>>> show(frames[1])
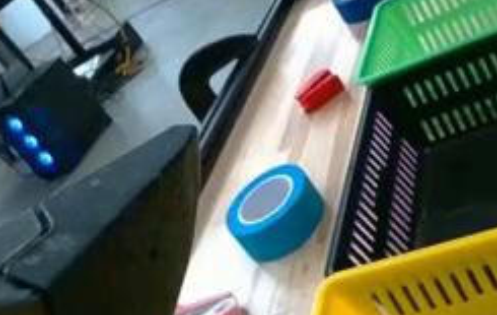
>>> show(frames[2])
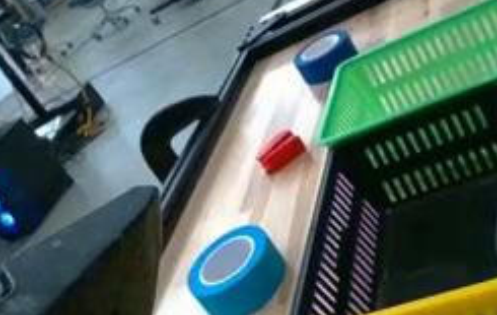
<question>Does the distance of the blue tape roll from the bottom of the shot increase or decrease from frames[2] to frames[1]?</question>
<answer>Increase.</answer>
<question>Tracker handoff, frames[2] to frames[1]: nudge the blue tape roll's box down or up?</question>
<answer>Up.</answer>
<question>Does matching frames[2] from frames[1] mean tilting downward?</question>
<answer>No.</answer>
